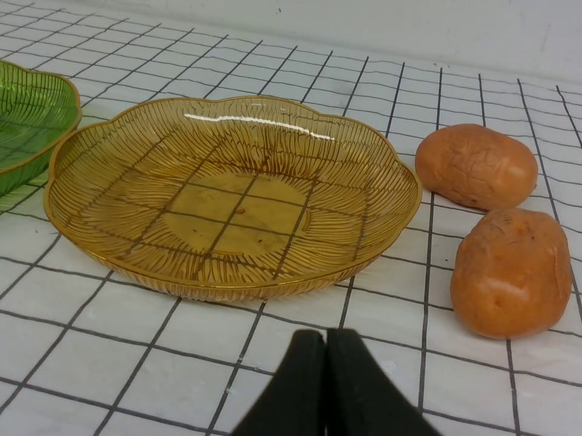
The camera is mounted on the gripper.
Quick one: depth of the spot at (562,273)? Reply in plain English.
Roughly 29.8 centimeters from the viewpoint.
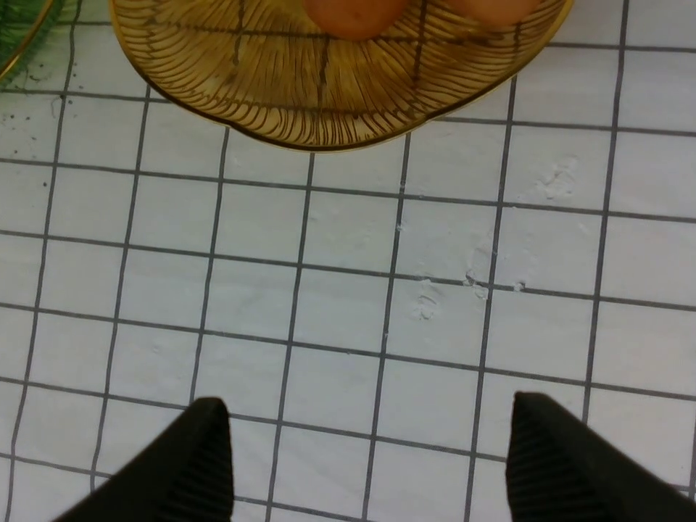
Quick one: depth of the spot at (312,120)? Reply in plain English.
Roughly 32.7 centimeters from the viewpoint.
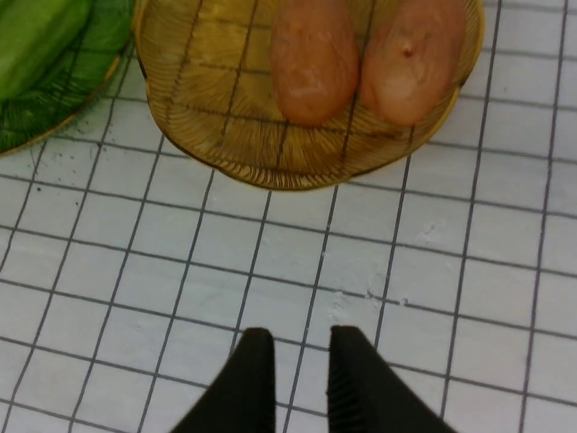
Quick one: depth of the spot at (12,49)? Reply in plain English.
Roughly 41.9 centimeters from the viewpoint.
